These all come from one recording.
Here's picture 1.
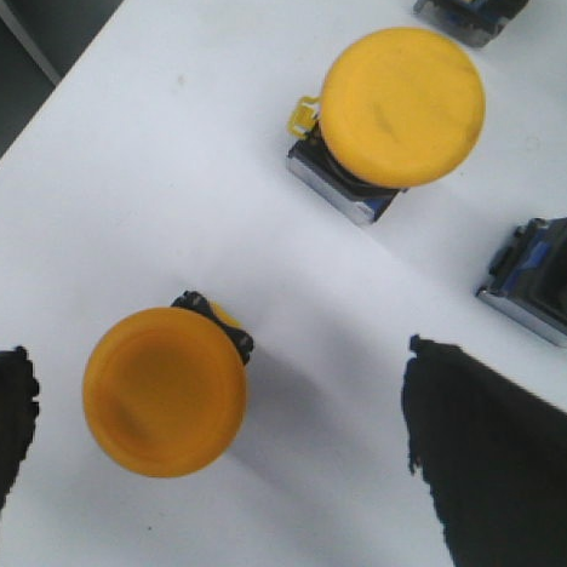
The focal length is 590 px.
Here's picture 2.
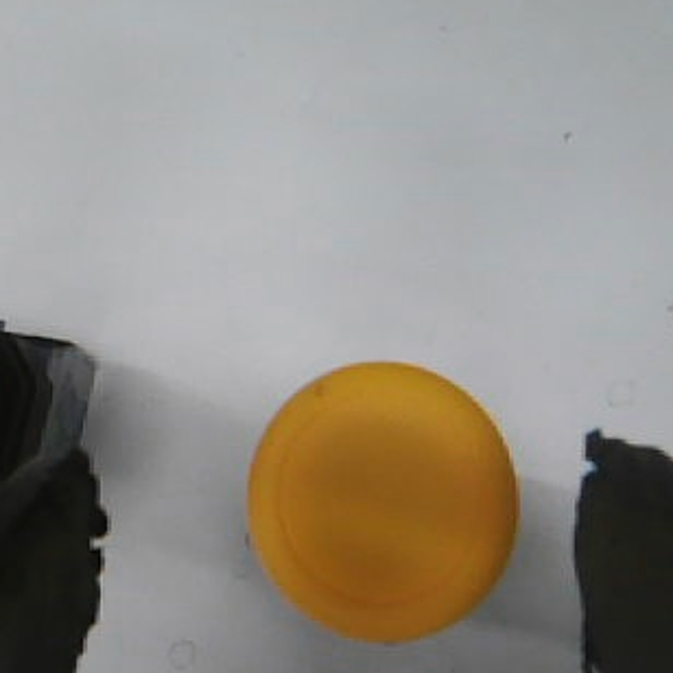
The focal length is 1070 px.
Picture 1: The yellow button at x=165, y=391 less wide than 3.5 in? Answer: Yep
